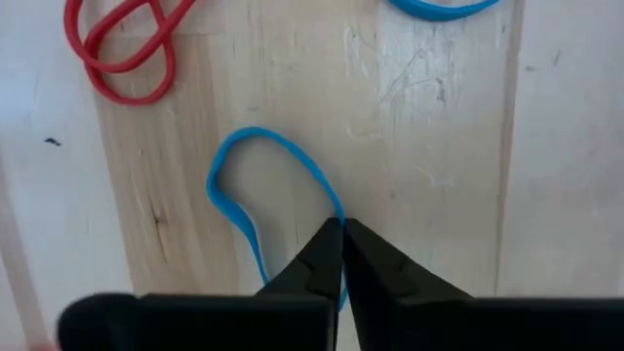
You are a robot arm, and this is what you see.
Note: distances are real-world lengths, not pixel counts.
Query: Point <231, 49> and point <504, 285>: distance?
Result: Looks like 111 millimeters.
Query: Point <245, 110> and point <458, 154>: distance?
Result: Looks like 64 millimeters.
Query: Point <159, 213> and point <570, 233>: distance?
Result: Looks like 129 millimeters.
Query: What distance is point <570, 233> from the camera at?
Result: I'd estimate 98 millimeters.
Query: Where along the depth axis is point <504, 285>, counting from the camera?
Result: It's about 102 millimeters away.
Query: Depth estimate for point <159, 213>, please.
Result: Point <159, 213> sits about 98 millimeters away.
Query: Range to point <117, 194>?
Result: Around 97 millimeters.
